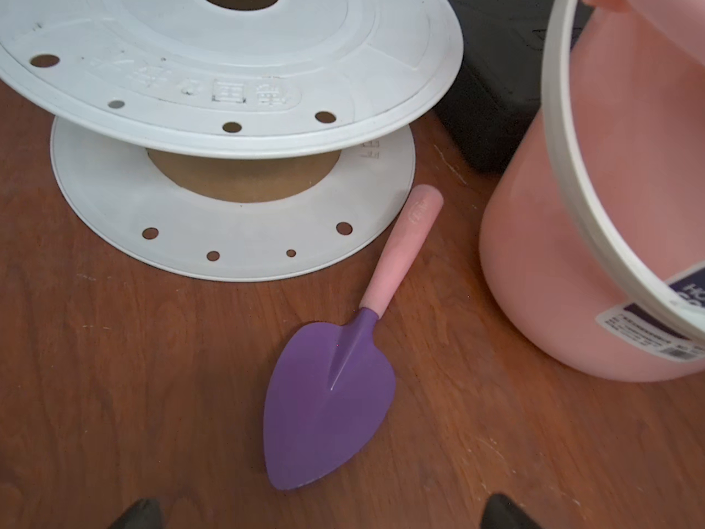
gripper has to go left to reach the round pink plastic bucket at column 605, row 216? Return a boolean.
False

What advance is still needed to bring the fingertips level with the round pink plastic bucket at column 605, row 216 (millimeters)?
85 millimeters

